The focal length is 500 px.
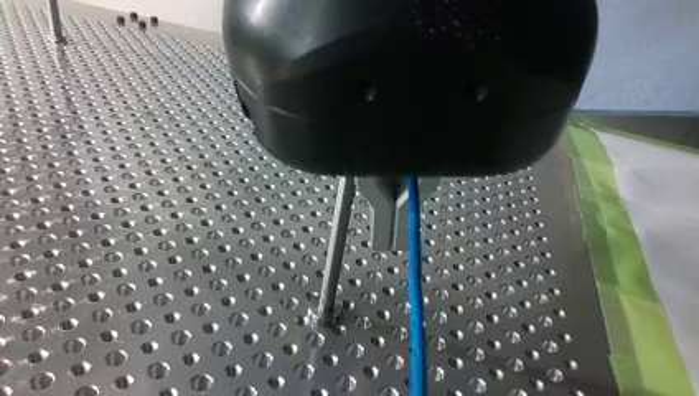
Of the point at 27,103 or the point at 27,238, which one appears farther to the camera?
the point at 27,103

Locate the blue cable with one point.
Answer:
[416, 322]

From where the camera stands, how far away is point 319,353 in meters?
0.241

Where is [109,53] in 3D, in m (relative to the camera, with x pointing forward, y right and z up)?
(0.541, -0.264, 0.172)

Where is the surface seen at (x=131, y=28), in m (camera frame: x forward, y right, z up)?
(0.629, -0.280, 0.231)

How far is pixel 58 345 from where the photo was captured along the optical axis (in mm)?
221

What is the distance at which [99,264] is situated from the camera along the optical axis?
0.268m

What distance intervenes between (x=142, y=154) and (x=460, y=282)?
0.249 meters

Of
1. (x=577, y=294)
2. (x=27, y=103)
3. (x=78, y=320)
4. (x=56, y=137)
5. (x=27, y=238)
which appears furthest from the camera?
(x=27, y=103)

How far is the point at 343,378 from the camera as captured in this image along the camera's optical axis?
0.762ft

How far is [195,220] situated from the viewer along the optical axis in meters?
0.315

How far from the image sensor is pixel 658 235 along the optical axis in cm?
40.5

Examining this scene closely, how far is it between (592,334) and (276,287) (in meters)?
0.181

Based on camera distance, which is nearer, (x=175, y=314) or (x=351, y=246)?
(x=175, y=314)

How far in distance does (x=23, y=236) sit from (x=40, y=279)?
1.59 inches

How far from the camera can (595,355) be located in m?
0.272

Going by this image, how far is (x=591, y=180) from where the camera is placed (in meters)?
0.465

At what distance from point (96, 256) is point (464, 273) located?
0.213m
